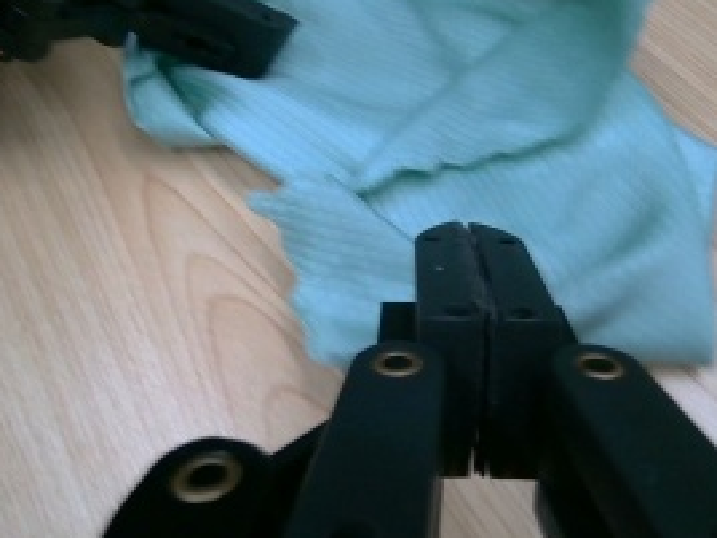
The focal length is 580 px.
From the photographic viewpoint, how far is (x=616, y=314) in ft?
0.371

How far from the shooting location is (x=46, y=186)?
17.7 cm

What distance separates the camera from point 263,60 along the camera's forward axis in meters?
0.174

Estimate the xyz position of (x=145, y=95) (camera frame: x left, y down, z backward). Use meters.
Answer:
(0.059, -0.048, -0.167)

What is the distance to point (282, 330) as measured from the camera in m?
0.147

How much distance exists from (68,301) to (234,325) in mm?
45

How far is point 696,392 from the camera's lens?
0.128 meters

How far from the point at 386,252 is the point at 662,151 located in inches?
2.90

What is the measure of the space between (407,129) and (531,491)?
97 mm

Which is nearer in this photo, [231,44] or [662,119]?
[662,119]

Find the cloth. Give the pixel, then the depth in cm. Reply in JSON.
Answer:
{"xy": [493, 108], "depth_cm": 16.0}

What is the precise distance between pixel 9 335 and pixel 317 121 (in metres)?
0.097

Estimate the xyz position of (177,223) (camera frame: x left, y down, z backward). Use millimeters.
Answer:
(49, -13, -166)

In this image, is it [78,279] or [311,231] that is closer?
[311,231]

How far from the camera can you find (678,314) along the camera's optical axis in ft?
0.402

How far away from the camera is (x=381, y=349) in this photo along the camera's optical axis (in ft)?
0.249

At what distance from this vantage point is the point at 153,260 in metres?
0.161

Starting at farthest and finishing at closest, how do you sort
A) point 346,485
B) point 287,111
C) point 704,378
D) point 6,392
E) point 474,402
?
1. point 287,111
2. point 6,392
3. point 704,378
4. point 474,402
5. point 346,485
